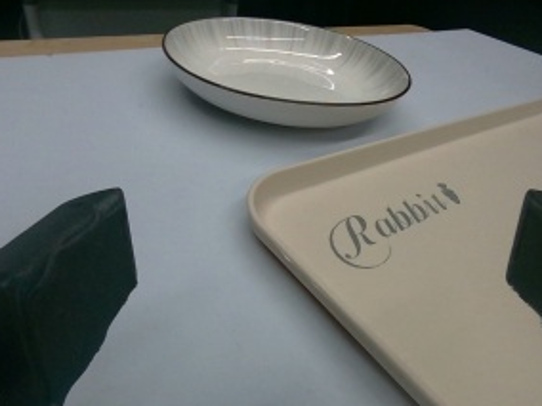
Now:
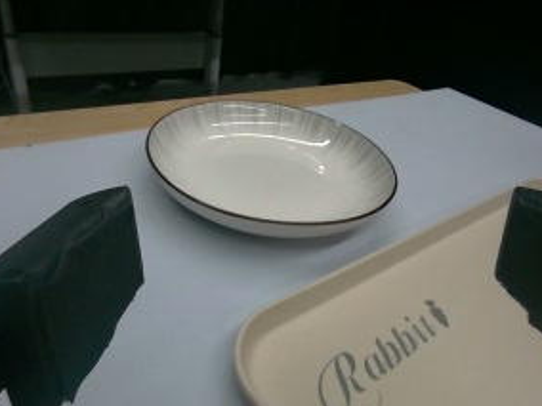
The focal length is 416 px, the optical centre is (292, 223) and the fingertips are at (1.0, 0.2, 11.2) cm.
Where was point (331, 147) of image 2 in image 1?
[346, 61]
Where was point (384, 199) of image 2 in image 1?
[398, 92]
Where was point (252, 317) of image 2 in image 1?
[266, 176]
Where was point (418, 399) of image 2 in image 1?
[428, 253]
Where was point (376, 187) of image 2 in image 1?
[390, 89]
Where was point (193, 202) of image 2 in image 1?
[208, 85]
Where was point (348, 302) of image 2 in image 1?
[360, 179]
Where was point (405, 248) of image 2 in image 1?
[418, 139]
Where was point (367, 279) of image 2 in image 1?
[380, 163]
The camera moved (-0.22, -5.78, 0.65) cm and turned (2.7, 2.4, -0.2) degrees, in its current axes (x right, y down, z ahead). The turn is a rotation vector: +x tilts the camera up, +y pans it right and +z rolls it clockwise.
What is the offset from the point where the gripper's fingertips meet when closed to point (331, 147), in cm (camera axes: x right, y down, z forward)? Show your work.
Same point in image 1: (346, 61)
Lens distortion: small
Corrected for the turn = (346, 61) rotated by (-2.7, -2.4, 0.2) degrees = (328, 84)
Disparity in y = 84 - 147 = -63 px
Pixels from centre = 84 - 223 = -139 px
Depth = (focal length * move down - pixels from centre * move ahead) / disparity = (416 * (-5.78) - (-139) * 0.65) / (-63) = (-2404.48 - (-90.35)) / (-63) = -2314.13 / (-63) = 36.7 cm
Right of the camera = (x - centre x) * depth / focal length = (331 - 292) * 36.7 / 416 = 3.4 cm
Down from the camera = (y - centre y) * depth / focal length = (147 - 223) * 36.7 / 416 = -6.7 cm
From the fingertips = (right, down, depth) - fingertips = (3.4, -6.7, 36.7) - (1.0, 0.2, 11.2) = (2.4, -6.9, 25.5) cm
Would closing now pinch that exact spot? no
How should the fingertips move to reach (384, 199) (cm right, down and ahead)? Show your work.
Same point in image 1: (398, 92)
Lens distortion: small
Corrected for the turn = (398, 92) rotated by (-2.7, -2.4, 0.2) degrees = (379, 115)
Disparity in y = 115 - 199 = -84 px
Pixels from centre = 115 - 223 = -108 px
Depth = (focal length * move down - pixels from centre * move ahead) / disparity = (416 * (-5.78) - (-108) * 0.65) / (-84) = (-2404.48 - (-70.2)) / (-84) = -2334.28 / (-84) = 27.8 cm
Right of the camera = (x - centre x) * depth / focal length = (384 - 292) * 27.8 / 416 = 6.1 cm
Down from the camera = (y - centre y) * depth / focal length = (199 - 223) * 27.8 / 416 = -1.6 cm
From the fingertips = (right, down, depth) - fingertips = (6.1, -1.6, 27.8) - (1.0, 0.2, 11.2) = (5.1, -1.8, 16.6) cm
Would closing now pinch that exact spot? no
